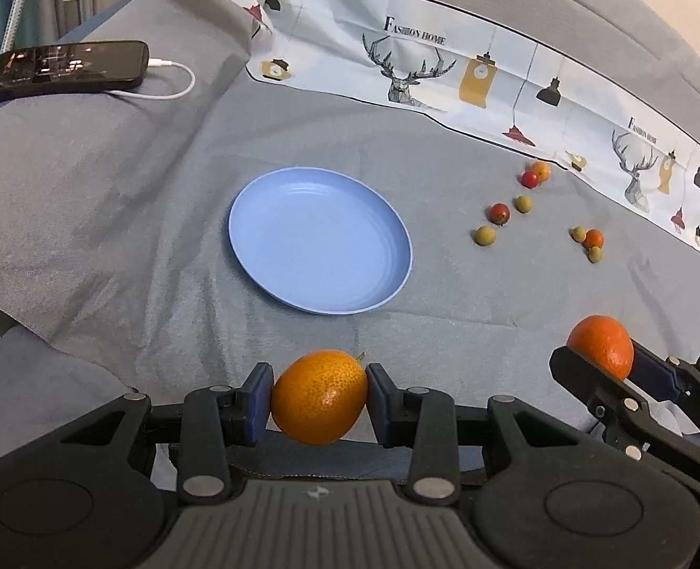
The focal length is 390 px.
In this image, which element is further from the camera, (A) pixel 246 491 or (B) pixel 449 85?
(B) pixel 449 85

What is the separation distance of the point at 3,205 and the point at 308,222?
0.990 ft

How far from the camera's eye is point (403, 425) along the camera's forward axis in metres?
0.099

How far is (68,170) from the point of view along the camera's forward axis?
207 millimetres

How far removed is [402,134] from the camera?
0.576 meters

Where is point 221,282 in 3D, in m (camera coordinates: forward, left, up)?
(0.345, 0.117, 0.001)

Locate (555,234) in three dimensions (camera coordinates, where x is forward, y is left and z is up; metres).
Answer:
(0.558, -0.328, 0.077)

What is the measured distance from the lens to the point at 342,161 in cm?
50.4

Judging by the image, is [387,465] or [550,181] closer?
[387,465]

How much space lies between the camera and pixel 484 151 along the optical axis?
2.024 feet

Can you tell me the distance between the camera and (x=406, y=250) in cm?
41.6

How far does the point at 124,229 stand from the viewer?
27.9cm

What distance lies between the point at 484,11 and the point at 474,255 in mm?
479

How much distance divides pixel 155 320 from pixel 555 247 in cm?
54.5

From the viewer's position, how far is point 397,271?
40.7 cm

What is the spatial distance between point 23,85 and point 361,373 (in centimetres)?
32.8

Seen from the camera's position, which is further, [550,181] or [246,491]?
[550,181]
